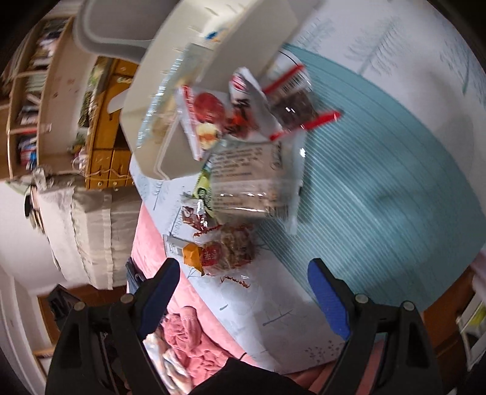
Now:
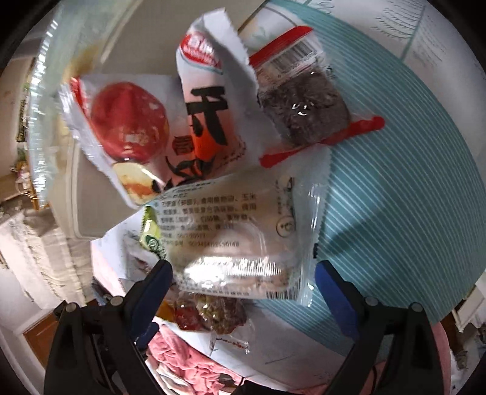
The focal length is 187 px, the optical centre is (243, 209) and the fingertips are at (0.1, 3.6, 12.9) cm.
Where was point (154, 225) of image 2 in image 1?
[206, 180]
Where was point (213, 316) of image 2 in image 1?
[229, 245]
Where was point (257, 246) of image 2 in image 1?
[260, 174]
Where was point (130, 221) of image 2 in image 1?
[187, 185]
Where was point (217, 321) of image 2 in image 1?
[232, 250]
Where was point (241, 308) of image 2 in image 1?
[251, 244]
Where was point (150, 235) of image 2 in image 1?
[201, 187]
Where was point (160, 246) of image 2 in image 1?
[206, 194]
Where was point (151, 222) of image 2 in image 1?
[204, 178]
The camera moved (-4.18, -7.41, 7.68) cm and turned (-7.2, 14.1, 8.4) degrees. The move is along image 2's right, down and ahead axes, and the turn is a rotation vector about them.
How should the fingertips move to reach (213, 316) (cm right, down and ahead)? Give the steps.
Same point in image 1: (229, 245)
Lens distortion: too large to triangulate
Depth ≈ 14.4 cm
Right of the camera ≈ -2.7 cm
Down from the camera ≈ 9.4 cm
Offset = (right, down, depth) - fingertips = (-2.7, 9.4, 14.4) - (0.1, 3.6, 12.9) = (-2.8, 5.8, 1.5) cm
Is that point where the fingertips would close? no
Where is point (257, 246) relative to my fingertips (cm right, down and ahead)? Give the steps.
Same point in image 1: (260, 174)
Lens distortion: small
With the camera's turn undone = (260, 174) rotated by (7.2, -14.1, -8.4) degrees = (206, 150)
Disparity in y = 150 - 246 = -96 px
Pixels from centre = 150 - 209 = -59 px
Depth = (focal length * move down - pixels from centre * move ahead) / disparity = (187 * (-7.41) - (-59) * 7.68) / (-96) = (-1385.67 - (-453.12)) / (-96) = -932.55 / (-96) = 9.7 cm
Right of the camera = (x - centre x) * depth / focal length = (257 - 243) * 9.7 / 187 = 0.7 cm
Down from the camera = (y - centre y) * depth / focal length = (246 - 209) * 9.7 / 187 = 1.9 cm
Offset = (right, down, depth) - fingertips = (0.7, 1.9, 9.7) - (0.1, 3.6, 12.9) = (0.6, -1.7, -3.2) cm
Is that point where the fingertips would close? no
